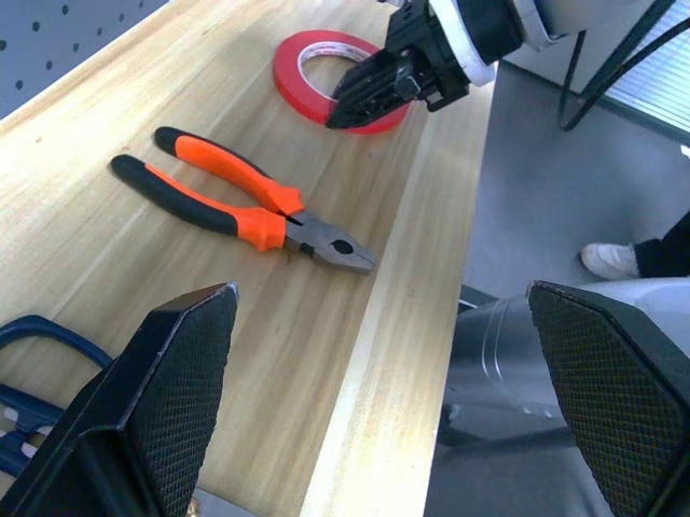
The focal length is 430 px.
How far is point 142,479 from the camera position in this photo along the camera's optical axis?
0.198 feet

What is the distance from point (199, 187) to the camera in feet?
0.859

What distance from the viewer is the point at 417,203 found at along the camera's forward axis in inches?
12.12

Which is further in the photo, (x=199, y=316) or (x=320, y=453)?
(x=320, y=453)

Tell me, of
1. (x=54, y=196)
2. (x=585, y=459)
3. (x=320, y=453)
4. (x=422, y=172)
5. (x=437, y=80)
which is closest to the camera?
(x=585, y=459)

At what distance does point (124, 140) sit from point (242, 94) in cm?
9.5

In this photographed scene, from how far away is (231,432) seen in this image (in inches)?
7.77

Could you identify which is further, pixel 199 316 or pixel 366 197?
pixel 366 197

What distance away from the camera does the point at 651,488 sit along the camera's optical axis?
61 millimetres

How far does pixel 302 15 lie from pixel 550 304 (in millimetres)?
407

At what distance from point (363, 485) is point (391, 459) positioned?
0.74 inches

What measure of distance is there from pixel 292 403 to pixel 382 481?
57 millimetres

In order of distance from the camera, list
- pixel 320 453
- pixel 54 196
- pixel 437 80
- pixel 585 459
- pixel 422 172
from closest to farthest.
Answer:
pixel 585 459 → pixel 320 453 → pixel 54 196 → pixel 437 80 → pixel 422 172

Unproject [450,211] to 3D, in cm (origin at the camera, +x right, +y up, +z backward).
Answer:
(7.9, 3.7, -31.2)

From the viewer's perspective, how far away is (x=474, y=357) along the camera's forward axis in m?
0.376

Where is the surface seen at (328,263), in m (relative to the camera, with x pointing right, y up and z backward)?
(-0.008, 0.000, -0.242)

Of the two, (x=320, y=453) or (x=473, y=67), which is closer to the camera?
(x=320, y=453)

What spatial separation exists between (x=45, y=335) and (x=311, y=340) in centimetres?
12.3

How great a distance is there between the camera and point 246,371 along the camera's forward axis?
21.4cm

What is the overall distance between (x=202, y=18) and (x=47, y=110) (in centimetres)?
15.9

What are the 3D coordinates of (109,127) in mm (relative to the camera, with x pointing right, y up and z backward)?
(-148, 87, -270)

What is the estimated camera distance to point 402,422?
0.724 ft

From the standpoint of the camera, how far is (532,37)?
0.236m
